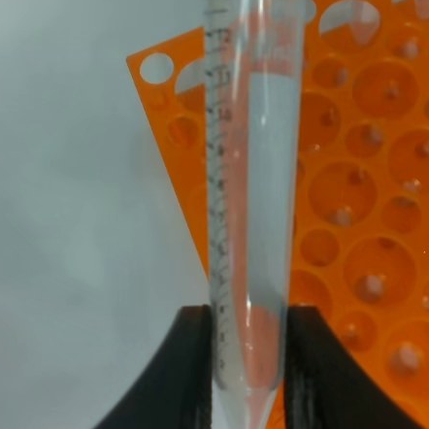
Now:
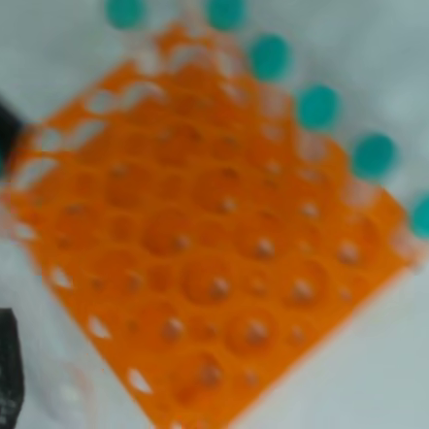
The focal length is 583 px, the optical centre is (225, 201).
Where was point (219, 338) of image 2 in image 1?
[364, 331]
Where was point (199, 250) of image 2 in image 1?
[366, 215]
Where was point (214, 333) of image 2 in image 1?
[359, 323]
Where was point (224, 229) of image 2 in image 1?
[405, 199]
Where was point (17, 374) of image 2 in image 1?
on the gripper
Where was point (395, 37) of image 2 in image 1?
out of view
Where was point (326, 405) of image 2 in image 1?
out of view
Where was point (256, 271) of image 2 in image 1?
out of view
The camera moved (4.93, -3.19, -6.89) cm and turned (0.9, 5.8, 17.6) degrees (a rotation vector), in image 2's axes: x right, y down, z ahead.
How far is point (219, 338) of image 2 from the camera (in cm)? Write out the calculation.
In image 1: (364, 331)
Lens distortion: small
With the camera's turn undone = (364, 331) rotated by (-0.9, -5.8, -17.6) degrees = (337, 299)
Disparity in x = 337 - 219 = 118 px
Pixels from centre = 337 - 225 = 112 px
Depth = (focal length · move right - pixels from centre · move ahead) / disparity = (583 · 4.93 - 112 · (-6.89)) / 118 = (2874.19 - (-771.68)) / 118 = 3645.87 / 118 = 30.9 cm
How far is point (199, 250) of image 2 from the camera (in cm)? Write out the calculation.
In image 1: (366, 215)
Lens distortion: small
With the camera's turn undone = (366, 215) rotated by (-0.9, -5.8, -17.6) degrees = (305, 190)
Disparity in x = 305 - 199 = 106 px
Pixels from centre = 305 - 225 = 80 px
Depth = (focal length · move right - pixels from centre · move ahead) / disparity = (583 · 4.93 - 80 · (-6.89)) / 106 = (2874.19 - (-551.2)) / 106 = 3425.39 / 106 = 32.3 cm
